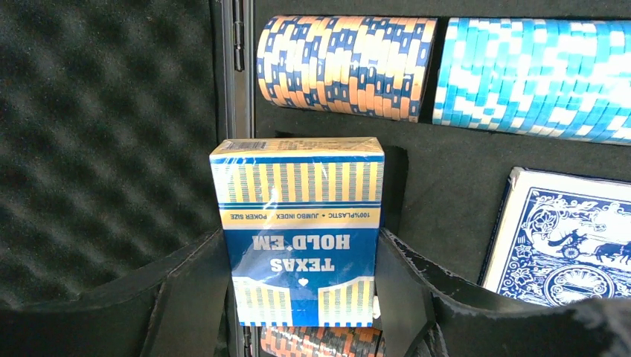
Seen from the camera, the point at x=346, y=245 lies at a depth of 13.2 centimetres.
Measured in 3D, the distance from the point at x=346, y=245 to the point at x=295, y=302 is 4.1 centimetres.
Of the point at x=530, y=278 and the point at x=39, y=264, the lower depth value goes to the point at x=530, y=278.
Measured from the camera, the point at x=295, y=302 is 14.9 centimetres away.
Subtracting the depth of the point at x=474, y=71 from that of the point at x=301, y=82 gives 2.5 centimetres.
